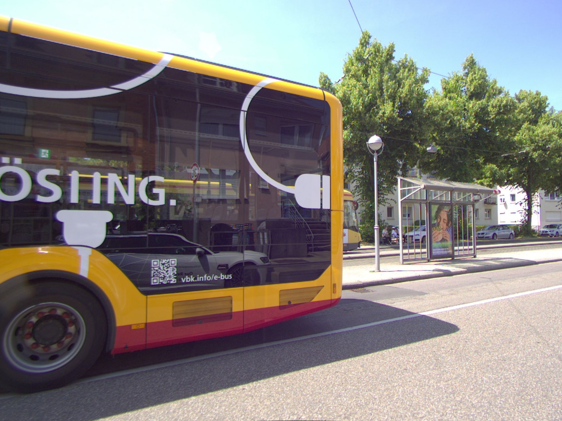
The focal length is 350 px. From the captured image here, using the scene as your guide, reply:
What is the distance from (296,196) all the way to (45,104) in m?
2.67

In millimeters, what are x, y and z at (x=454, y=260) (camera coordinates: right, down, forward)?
(5764, 1591, 11183)

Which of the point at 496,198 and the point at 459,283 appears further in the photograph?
the point at 496,198

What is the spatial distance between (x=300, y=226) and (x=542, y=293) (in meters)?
5.43

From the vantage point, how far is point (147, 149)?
11.6ft

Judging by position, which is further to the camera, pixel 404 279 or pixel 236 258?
pixel 404 279

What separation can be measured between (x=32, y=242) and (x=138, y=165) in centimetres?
110

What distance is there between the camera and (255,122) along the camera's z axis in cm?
414

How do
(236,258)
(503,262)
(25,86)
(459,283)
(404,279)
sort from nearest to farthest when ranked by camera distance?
(25,86) < (236,258) < (459,283) < (404,279) < (503,262)

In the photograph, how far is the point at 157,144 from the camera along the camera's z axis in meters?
5.40

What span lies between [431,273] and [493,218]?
48.8 m

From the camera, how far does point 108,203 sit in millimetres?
3390

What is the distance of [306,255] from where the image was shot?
4390 mm

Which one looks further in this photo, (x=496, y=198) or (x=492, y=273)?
(x=496, y=198)

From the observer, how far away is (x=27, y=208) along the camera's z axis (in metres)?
3.25

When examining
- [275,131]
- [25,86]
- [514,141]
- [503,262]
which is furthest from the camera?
[514,141]

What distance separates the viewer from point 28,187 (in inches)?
131

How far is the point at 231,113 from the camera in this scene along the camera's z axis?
12.9 ft

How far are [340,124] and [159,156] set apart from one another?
9.60 ft

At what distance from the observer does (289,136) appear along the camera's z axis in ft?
14.7

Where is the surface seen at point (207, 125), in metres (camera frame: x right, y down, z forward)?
(-0.83, -0.92, 3.98)

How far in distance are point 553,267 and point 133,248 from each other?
1178cm

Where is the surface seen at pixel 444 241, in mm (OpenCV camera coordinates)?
(5856, 1078, 12050)
